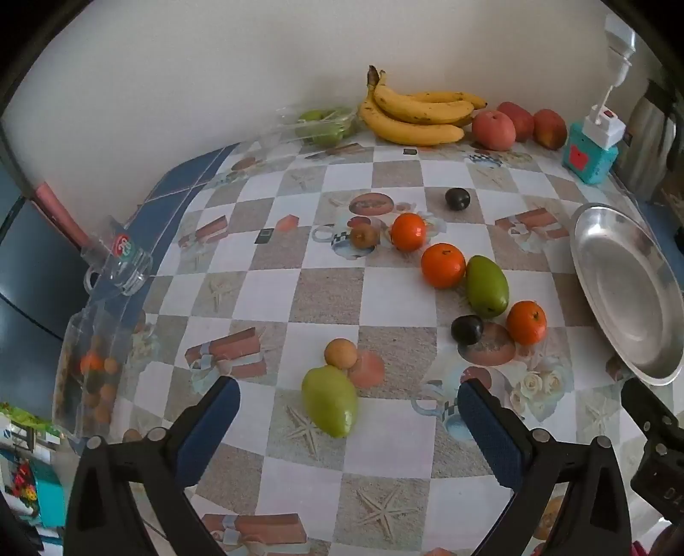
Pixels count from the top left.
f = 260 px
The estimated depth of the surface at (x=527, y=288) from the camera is 21 cm.
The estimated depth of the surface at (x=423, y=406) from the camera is 18 cm.
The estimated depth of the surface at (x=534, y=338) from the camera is 17 cm.
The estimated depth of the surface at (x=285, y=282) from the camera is 27 cm.
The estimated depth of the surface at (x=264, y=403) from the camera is 21 cm.
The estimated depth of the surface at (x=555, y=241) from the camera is 23 cm.
